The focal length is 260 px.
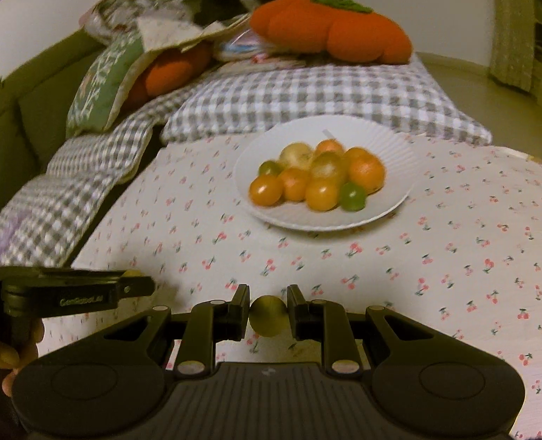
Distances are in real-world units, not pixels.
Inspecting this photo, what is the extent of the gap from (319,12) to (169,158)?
0.42m

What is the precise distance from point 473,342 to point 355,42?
0.49 metres

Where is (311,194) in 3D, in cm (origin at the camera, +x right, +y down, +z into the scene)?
(4.0, -2.5, 25.5)

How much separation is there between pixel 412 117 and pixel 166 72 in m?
0.56

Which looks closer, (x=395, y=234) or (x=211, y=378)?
(x=211, y=378)

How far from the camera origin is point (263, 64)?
512 millimetres

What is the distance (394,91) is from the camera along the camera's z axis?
13.77 inches

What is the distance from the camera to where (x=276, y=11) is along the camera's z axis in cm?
41.3

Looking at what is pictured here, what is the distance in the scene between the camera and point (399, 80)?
362mm

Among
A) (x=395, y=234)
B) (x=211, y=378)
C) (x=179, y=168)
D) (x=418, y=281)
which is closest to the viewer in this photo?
(x=211, y=378)

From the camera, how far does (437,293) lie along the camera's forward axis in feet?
0.65

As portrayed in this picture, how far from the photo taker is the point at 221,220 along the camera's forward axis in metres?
0.32

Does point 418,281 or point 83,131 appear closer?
point 418,281

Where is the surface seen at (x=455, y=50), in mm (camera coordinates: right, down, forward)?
(1482, -1387, 1370)

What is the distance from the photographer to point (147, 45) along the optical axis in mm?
469

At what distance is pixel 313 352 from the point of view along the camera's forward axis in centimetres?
19.2

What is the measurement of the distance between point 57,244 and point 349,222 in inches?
17.18

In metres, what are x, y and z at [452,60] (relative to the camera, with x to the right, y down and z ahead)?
(1.480, -1.320, 1.444)

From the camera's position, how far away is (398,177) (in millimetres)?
253

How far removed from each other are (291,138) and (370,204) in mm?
159

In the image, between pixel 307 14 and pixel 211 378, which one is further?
pixel 307 14

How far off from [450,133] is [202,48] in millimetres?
622

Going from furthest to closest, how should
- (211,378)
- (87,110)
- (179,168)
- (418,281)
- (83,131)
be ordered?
(83,131) → (87,110) → (179,168) → (418,281) → (211,378)
